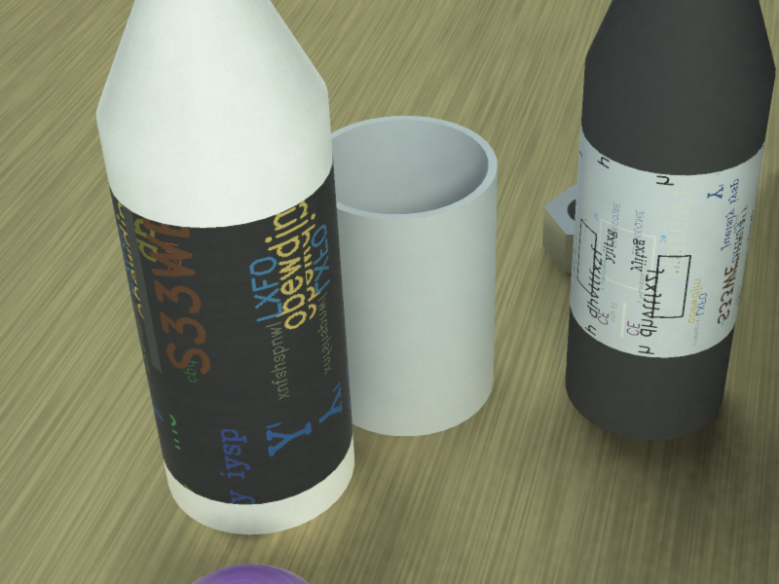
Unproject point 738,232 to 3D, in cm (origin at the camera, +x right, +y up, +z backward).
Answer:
(11.6, 2.0, -43.3)

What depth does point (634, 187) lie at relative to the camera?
16.46 inches

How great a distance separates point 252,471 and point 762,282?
24.4 centimetres

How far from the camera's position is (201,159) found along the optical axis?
359 mm

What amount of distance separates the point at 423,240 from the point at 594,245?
59mm

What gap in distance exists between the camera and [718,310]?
450 millimetres

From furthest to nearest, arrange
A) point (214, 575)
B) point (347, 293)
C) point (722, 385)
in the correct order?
point (722, 385) → point (347, 293) → point (214, 575)

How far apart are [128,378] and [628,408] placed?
19.5cm

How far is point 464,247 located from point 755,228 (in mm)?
197

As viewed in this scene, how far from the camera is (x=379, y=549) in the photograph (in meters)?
0.444

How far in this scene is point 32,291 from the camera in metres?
0.566

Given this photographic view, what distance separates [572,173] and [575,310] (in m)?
0.166

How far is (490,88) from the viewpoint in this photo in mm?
693

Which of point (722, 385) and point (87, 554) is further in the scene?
point (722, 385)

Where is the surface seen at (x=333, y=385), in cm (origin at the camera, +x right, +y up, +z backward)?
(-1.9, -3.1, -43.3)

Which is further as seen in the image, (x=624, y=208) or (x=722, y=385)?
(x=722, y=385)

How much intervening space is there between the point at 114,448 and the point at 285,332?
0.392ft

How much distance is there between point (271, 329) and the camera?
0.399 m

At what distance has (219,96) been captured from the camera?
356 mm

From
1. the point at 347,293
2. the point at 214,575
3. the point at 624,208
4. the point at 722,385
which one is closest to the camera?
the point at 214,575

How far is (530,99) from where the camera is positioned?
0.682 metres

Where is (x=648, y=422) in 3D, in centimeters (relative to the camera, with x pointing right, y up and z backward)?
(9.4, -4.8, -47.5)

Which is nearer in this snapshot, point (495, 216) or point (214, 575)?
point (214, 575)
